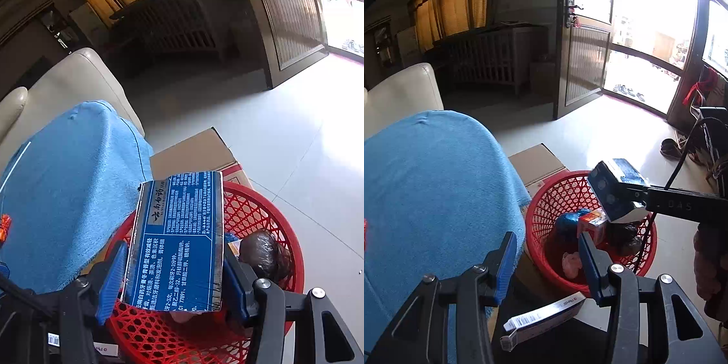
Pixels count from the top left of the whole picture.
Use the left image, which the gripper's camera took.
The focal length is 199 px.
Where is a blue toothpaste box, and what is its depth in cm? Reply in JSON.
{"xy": [179, 242], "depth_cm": 11.0}
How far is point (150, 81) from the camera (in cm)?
196.5
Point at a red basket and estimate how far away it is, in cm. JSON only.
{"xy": [262, 210], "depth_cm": 20.7}
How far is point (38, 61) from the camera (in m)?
2.94
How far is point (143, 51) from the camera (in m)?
2.14
